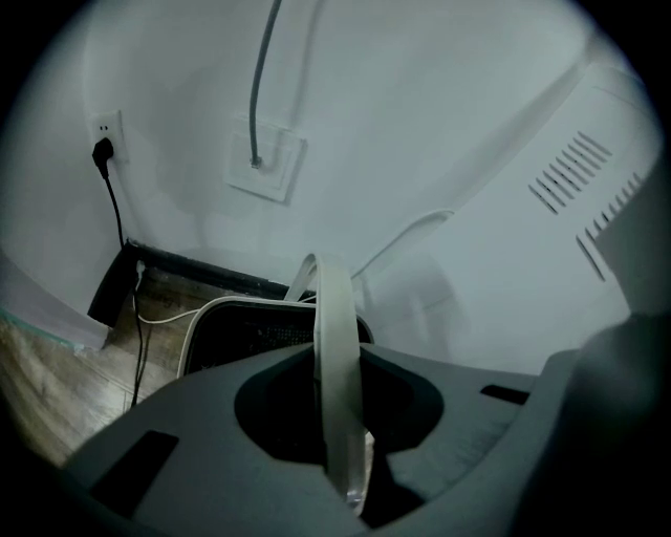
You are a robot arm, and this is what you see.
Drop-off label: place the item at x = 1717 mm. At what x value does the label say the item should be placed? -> The label says the item should be placed at x = 1717 mm.
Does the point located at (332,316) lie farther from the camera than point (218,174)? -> No
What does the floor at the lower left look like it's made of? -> Wood or wood-look planks
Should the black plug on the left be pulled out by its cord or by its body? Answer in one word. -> Body
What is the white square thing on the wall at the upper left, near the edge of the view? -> It is an electrical wall socket.
